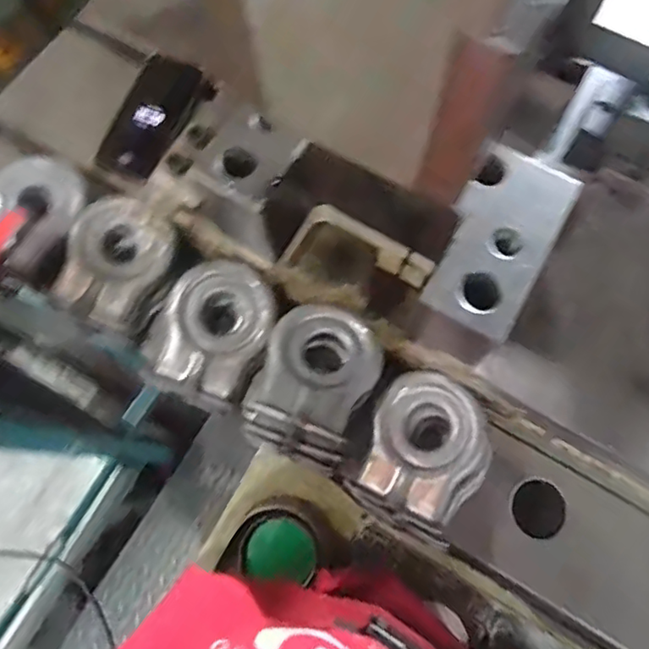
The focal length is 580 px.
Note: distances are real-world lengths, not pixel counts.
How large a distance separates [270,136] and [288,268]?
192 millimetres

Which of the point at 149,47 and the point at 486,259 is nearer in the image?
the point at 486,259

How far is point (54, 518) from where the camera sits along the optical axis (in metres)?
0.940

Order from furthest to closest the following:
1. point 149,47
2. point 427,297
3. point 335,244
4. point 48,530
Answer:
point 48,530 > point 149,47 > point 335,244 > point 427,297

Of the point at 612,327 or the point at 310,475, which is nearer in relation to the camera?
the point at 612,327

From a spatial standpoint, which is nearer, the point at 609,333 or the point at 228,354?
the point at 609,333

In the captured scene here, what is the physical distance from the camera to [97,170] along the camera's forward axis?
0.620 meters

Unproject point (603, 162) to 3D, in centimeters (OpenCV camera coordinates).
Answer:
(24.3, -14.0, 48.2)

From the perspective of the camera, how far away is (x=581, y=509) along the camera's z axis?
1.817ft

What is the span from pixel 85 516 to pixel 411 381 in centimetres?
67.5

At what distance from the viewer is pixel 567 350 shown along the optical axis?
1.543 feet

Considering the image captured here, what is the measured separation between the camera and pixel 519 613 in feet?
1.791

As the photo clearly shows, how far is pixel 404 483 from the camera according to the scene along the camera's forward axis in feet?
1.615

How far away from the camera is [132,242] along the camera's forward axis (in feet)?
1.922

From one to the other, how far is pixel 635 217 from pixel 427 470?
11.15 inches

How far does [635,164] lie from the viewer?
0.475 meters

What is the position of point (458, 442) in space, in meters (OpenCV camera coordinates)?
(0.113, 0.097, 0.496)

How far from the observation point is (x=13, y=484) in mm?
943

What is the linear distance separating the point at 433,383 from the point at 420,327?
0.196 ft

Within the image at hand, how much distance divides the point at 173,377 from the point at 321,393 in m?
0.135

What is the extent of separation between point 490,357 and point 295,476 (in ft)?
0.741

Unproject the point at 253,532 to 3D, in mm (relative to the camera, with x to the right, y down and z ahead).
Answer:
(-64, 187, 557)

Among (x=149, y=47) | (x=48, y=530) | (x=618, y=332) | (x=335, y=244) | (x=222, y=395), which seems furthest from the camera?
(x=48, y=530)
